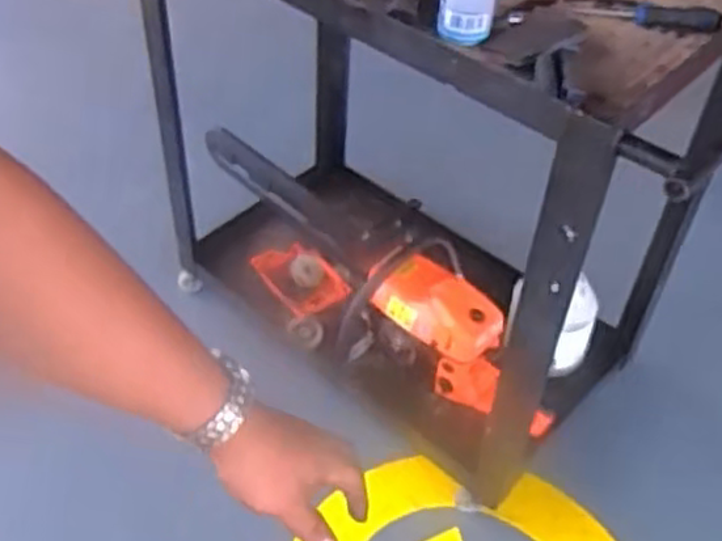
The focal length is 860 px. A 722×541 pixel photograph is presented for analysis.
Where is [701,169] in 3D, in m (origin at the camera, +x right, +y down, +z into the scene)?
(0.340, -0.101, 0.894)

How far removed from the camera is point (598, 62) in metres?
1.037

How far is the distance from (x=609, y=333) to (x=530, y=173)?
42.0cm

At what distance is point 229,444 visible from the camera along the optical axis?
1.833 ft

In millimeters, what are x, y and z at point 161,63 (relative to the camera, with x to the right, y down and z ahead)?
(-336, -348, 1433)

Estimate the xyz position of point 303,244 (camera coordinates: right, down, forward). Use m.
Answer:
(-0.123, -0.055, 1.817)

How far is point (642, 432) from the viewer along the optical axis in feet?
5.581

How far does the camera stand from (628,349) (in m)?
1.734

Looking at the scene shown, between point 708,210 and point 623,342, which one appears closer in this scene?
point 623,342

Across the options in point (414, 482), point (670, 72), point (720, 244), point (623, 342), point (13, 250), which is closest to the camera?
point (13, 250)

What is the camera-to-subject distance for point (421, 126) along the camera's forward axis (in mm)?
1932

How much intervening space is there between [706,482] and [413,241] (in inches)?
27.98

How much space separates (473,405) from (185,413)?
108.4 cm

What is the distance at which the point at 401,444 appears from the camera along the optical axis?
157.1cm

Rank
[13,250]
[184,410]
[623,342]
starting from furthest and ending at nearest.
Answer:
[623,342] > [184,410] > [13,250]

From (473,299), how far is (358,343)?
0.252m

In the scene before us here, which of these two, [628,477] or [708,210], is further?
[708,210]

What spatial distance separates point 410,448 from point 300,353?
278mm

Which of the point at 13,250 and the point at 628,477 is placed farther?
the point at 628,477

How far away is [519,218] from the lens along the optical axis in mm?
2003

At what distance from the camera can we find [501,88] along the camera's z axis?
0.956 meters

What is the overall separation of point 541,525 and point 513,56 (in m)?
0.837

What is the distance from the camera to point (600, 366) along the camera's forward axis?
168.0 centimetres
